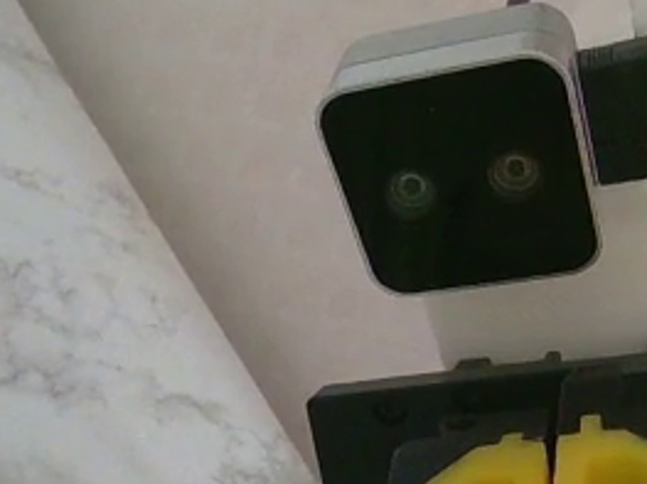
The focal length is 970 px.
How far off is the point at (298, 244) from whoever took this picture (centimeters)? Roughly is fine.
Approx. 78 centimeters.
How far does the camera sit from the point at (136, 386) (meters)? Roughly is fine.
Approx. 0.57 meters.
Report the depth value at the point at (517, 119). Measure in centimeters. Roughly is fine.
Approx. 15 centimeters.
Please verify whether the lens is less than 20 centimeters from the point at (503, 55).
Yes.
